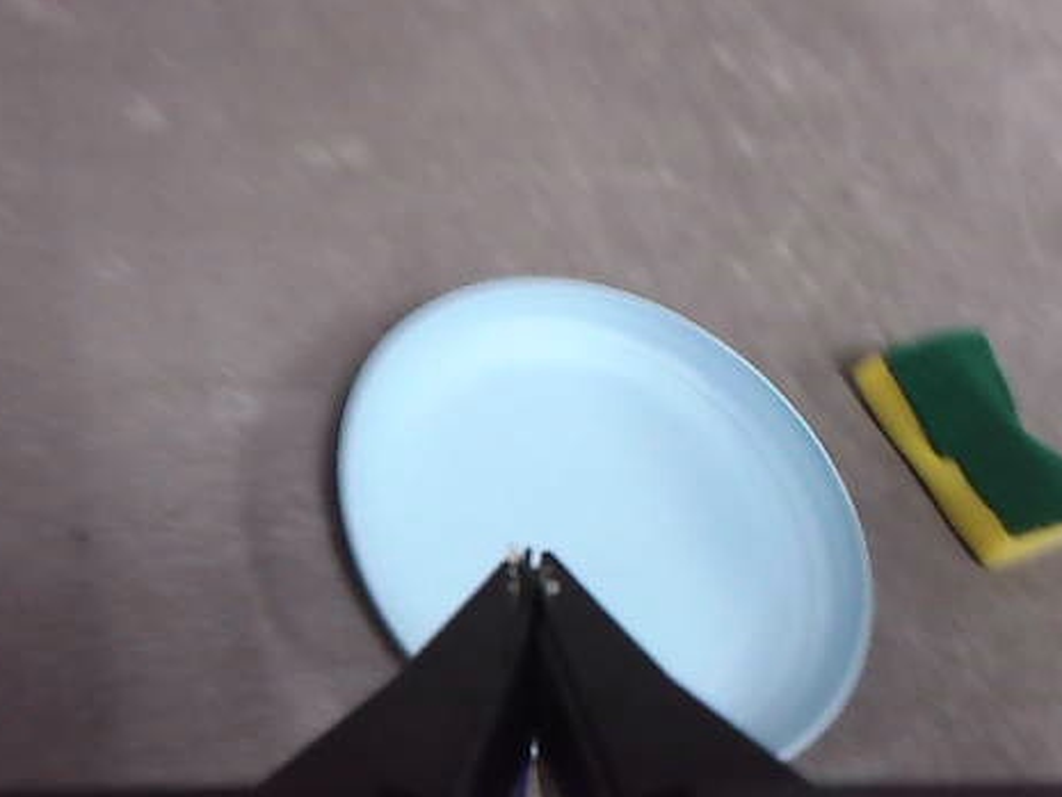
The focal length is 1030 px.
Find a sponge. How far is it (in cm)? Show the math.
Position in the image: (1012, 496)
Opposite edges: (901, 346), (1058, 545)
Size in the image = √((1058 - 901)² + (545 - 346)²) = 253 px
Actual size ≈ 10.6 cm
Depth = focal length × actual size / size in the image = 1030 × 10.6 / 253 = 43.2 cm
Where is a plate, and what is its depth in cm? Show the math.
Position in the image: (562, 416)
Opposite edges: (341, 422), (869, 570)
Size in the image = √((869 - 341)² + (570 - 422)²) = 548 px
Actual size ≈ 20.4 cm
Depth = focal length × actual size / size in the image = 1030 × 20.4 / 548 = 38.3 cm
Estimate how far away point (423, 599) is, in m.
0.335
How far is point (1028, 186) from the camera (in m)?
0.685
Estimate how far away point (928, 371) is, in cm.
46.6
